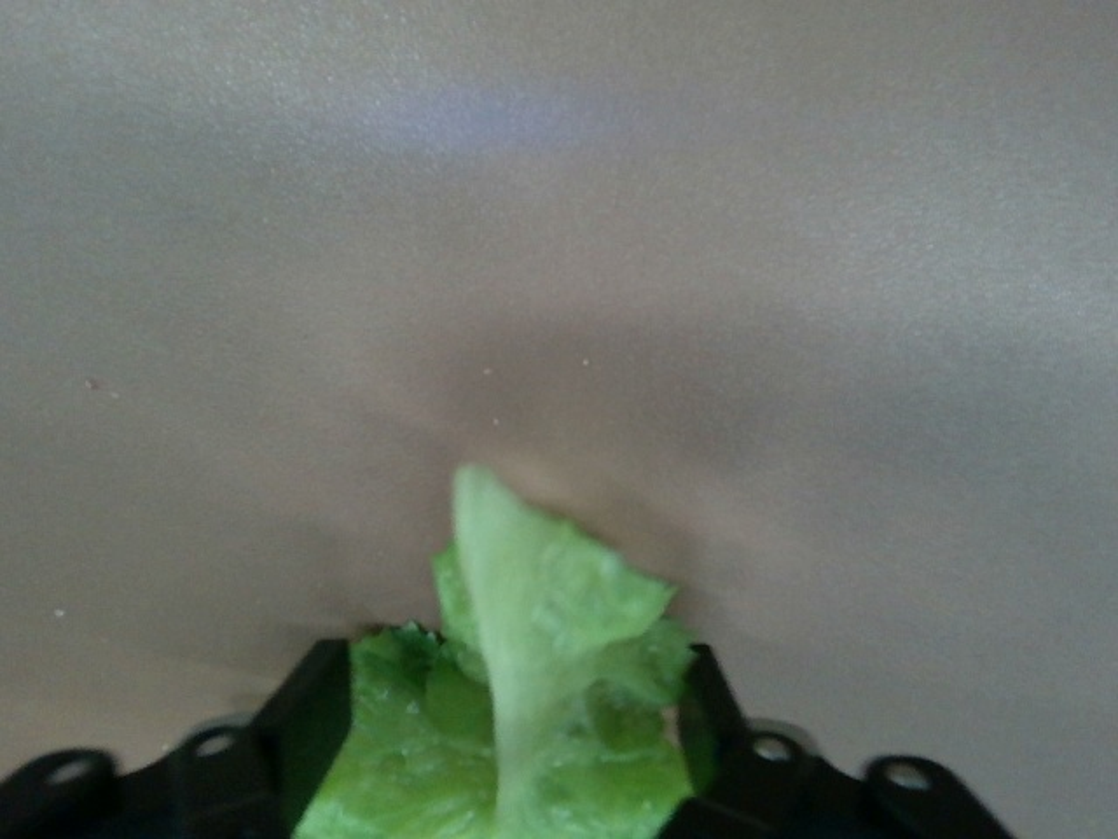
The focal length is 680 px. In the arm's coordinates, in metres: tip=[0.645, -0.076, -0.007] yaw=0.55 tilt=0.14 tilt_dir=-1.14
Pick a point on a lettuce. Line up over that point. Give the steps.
Lettuce: at (514, 726)
Where the gripper would land: (518, 668)
Gap right in the picture ≈ 0.002 m
Gap up in the picture ≈ 0.014 m, after correcting for the viewing angle (in raw pixels, the point is below the landing spot)
Picture right, in the arm's axes = (cos(yaw), sin(yaw)) = (cos(0.55), sin(0.55)) = (0.853, 0.523)
Picture up, in the arm's axes = (-sin(yaw), cos(yaw)) = (-0.523, 0.853)
Move = gap right × picture right + gap up × picture up = 0.002 × (0.853, 0.523) + 0.014 × (-0.523, 0.853) = (-0.006, 0.013) m
Goal = tip + move = (0.645, -0.076) + (-0.006, 0.013) = (0.639, -0.063) m
Length of the move = √((-0.006)² + 0.013²) = 0.014 m
Lined up before moving (within 0.02 m)? 0.014 < 0.02, so yes
